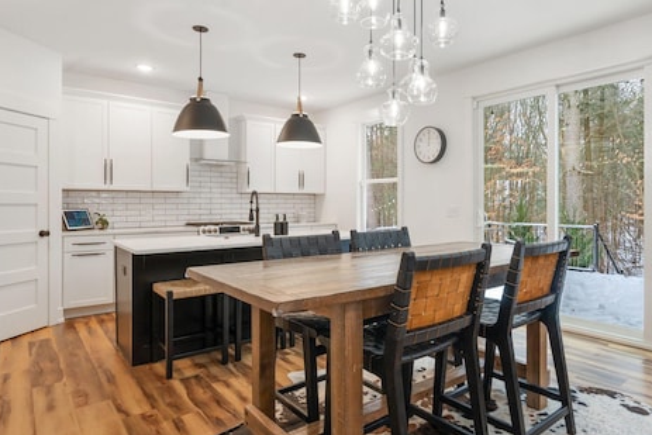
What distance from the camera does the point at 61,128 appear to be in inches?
184

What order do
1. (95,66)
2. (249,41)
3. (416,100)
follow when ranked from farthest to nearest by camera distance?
(95,66), (249,41), (416,100)

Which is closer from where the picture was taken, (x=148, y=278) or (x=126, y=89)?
(x=148, y=278)

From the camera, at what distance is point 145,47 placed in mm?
4170

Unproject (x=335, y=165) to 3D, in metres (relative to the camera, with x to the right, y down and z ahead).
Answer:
(0.17, -0.77, 6.45)

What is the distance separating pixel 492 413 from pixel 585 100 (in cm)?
284

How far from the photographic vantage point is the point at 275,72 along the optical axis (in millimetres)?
4834

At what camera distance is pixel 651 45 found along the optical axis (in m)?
3.06

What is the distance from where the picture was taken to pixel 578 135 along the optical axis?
12.1 ft

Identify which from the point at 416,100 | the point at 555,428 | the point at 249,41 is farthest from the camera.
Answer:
the point at 249,41

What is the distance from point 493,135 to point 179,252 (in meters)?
3.17

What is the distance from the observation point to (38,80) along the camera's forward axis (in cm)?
422

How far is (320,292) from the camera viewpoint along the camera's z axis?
1460mm

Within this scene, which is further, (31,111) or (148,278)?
(31,111)

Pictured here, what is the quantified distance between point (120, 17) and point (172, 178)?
2.14 m

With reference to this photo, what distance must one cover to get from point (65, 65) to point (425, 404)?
477 centimetres

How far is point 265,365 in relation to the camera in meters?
2.07

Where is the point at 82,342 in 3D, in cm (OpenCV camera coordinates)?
(-199, 103, 386)

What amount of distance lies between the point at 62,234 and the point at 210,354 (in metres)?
2.11

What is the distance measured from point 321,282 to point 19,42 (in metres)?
3.93

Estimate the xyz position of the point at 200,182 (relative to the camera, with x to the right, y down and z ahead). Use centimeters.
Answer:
(-160, -46, 590)

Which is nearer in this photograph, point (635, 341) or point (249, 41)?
point (635, 341)

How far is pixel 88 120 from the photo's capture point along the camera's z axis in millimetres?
4841
